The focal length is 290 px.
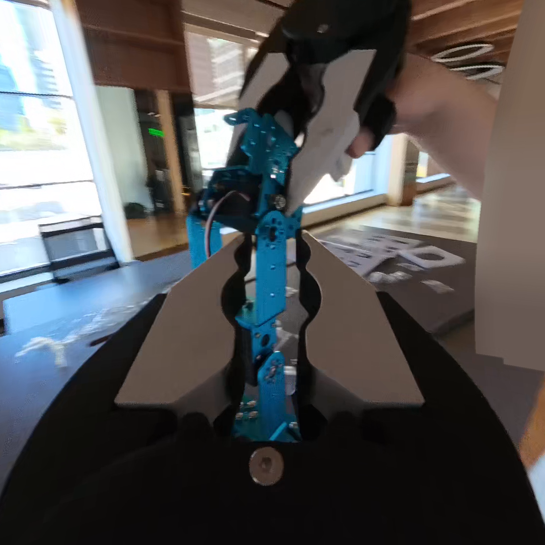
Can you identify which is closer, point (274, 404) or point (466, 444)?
point (466, 444)

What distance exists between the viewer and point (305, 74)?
0.197 metres

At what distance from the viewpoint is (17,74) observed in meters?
2.562

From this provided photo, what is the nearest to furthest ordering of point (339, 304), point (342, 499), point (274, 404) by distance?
point (342, 499) < point (339, 304) < point (274, 404)

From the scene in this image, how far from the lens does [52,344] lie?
1.752 ft

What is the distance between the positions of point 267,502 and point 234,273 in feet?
0.225

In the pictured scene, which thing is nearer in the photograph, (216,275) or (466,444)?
(466,444)

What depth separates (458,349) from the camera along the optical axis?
1.601 ft

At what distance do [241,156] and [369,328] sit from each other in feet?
0.412

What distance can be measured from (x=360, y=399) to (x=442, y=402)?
0.69 inches

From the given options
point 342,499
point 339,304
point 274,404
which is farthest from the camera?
point 274,404

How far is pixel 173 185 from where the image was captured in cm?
308.8

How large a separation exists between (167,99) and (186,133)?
340mm

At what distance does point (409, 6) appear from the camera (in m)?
0.157

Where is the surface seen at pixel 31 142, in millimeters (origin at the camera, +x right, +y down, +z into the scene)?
(-2284, -1238, 2763)

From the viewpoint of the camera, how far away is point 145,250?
308.9 centimetres

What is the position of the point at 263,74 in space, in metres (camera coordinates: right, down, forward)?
(-0.006, -0.128, 0.185)

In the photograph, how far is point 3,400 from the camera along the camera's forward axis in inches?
17.59

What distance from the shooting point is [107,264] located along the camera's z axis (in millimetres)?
2340

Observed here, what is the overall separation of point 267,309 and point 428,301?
0.575 m

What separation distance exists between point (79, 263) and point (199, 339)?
8.494 ft

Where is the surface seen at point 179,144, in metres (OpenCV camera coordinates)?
(-0.972, -1.343, 3.031)
